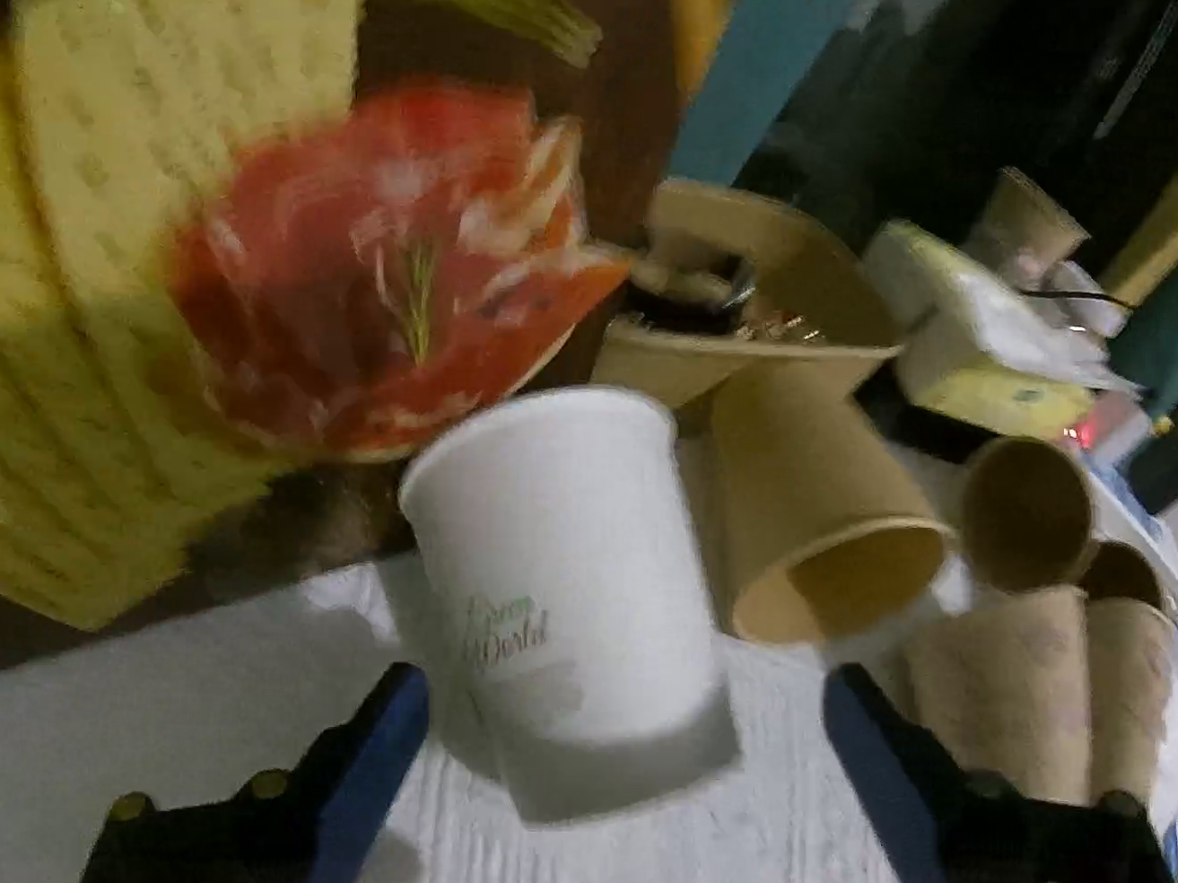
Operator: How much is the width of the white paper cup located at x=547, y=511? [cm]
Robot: 6.0 cm
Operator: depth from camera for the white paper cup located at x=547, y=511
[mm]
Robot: 113 mm
